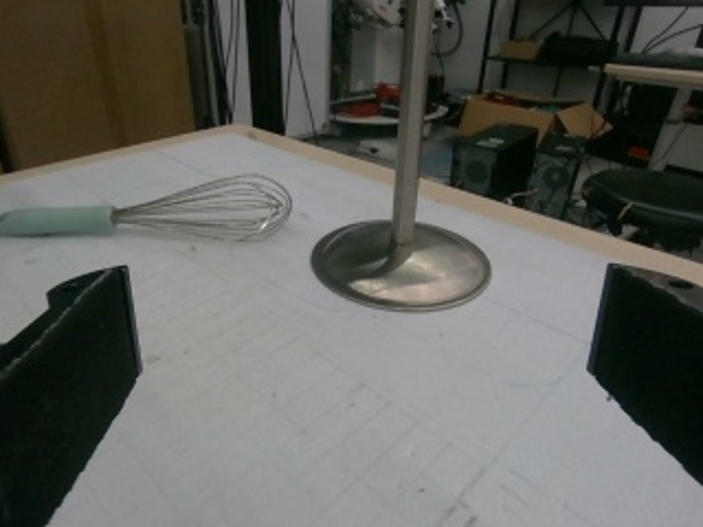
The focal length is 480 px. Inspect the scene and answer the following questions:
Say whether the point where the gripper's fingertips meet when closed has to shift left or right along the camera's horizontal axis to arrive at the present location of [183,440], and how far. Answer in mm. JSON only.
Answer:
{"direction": "left", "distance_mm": 86}

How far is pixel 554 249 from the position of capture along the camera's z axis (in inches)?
17.17

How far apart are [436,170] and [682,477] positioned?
251.1 cm

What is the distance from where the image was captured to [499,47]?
318.7 cm

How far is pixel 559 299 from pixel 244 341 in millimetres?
230

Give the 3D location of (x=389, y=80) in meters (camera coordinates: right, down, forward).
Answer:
(0.263, -1.285, 3.370)

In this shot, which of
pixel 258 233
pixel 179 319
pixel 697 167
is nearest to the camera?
pixel 179 319

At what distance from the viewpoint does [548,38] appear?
3.035 metres

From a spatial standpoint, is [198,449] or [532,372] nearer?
[198,449]

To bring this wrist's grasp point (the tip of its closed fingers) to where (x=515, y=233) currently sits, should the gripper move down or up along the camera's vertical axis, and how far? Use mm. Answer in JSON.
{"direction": "up", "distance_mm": 34}

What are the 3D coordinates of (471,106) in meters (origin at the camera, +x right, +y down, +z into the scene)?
(0.677, -0.897, 2.787)

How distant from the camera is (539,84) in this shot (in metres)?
3.318

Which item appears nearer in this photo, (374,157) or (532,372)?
(532,372)

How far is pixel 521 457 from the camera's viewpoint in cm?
24.2

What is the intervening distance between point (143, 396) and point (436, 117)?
334.8 centimetres

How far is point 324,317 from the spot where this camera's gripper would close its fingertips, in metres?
0.225

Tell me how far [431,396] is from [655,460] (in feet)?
0.359

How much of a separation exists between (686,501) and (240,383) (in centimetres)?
22.3

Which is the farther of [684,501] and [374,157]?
[374,157]

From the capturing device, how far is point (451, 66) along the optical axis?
3642mm

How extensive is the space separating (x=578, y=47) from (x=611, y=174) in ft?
6.769

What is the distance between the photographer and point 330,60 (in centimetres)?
303.7

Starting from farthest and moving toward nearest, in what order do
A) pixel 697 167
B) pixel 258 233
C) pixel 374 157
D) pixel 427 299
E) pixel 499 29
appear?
pixel 499 29, pixel 374 157, pixel 697 167, pixel 258 233, pixel 427 299

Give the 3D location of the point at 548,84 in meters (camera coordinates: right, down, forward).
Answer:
(1.300, -1.192, 3.282)

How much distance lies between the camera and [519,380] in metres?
0.289

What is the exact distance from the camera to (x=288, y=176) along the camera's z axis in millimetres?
576

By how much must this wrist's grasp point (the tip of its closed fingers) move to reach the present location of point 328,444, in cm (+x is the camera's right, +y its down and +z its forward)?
(-1.1, 8.6, 12.9)
